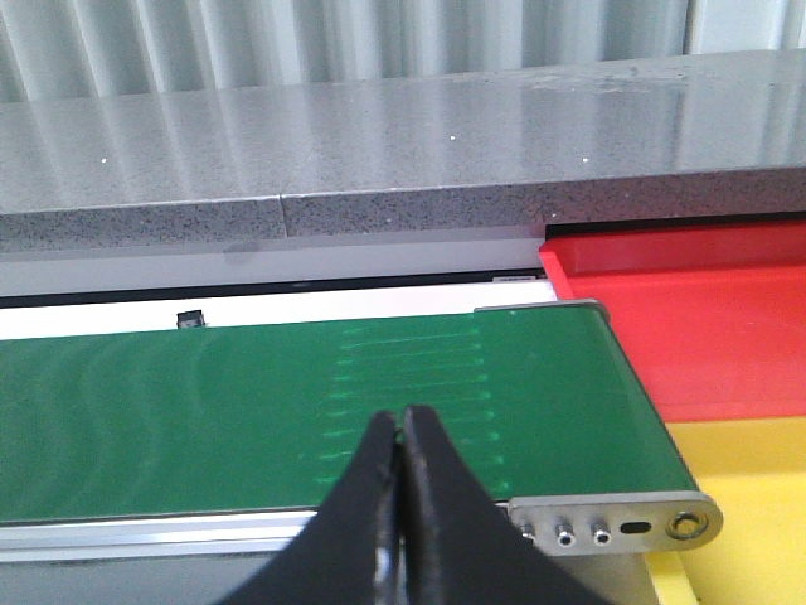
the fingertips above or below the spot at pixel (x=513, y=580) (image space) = Above.
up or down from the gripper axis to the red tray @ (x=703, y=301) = Down.
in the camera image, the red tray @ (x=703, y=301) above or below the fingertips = Above.
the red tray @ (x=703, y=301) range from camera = 49.6 cm.
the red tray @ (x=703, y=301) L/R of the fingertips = Right.
